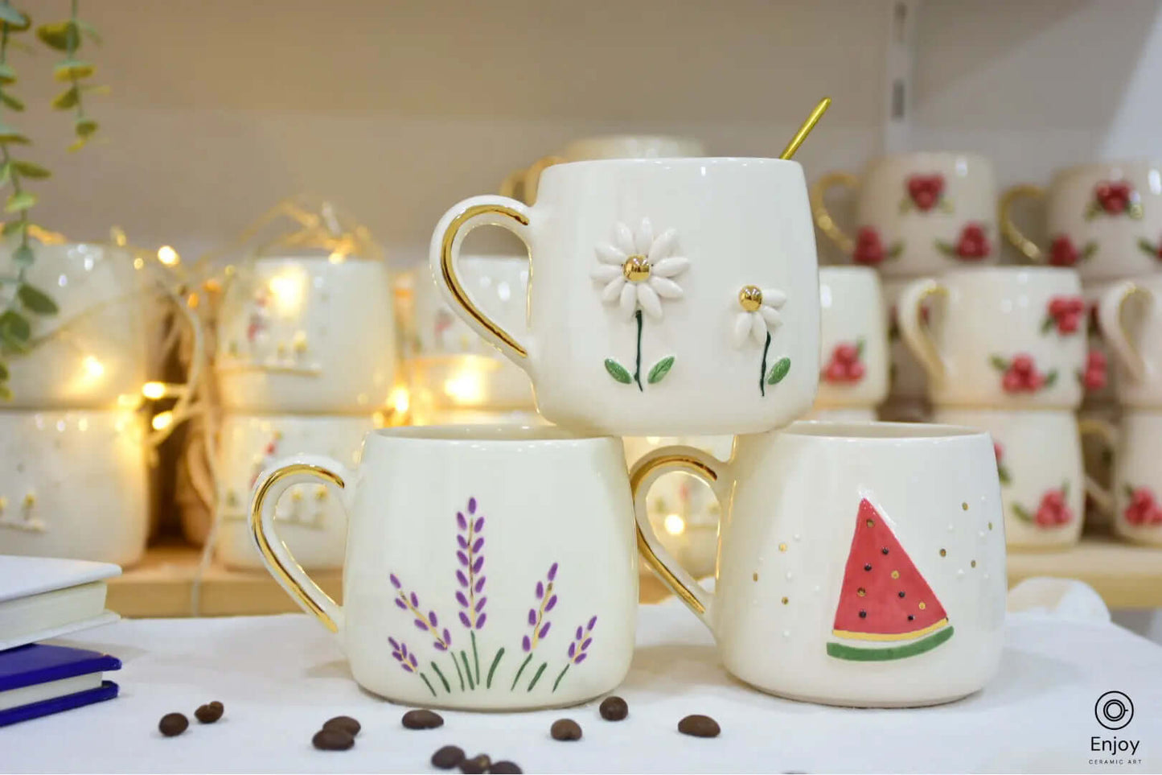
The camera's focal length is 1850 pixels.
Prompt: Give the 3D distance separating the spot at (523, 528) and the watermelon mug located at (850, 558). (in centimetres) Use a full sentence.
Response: Going straight from the spot at (523, 528) to the watermelon mug located at (850, 558) covers 10.8 cm.

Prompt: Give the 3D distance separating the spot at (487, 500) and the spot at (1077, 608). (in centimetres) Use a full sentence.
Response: Going straight from the spot at (487, 500) to the spot at (1077, 608) covers 28.6 cm.

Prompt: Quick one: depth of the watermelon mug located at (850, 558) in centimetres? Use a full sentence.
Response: From the lens, the watermelon mug located at (850, 558) is about 60.5 cm away.

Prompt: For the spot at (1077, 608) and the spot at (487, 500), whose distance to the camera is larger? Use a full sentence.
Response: Of the pair the spot at (1077, 608) and the spot at (487, 500), the one farther out is the spot at (1077, 608).

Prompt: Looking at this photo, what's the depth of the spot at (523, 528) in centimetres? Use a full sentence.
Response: The image puts the spot at (523, 528) at a depth of 59.1 cm.

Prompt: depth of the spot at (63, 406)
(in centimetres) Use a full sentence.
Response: Seen from the camera, the spot at (63, 406) lies at a depth of 88.3 cm.

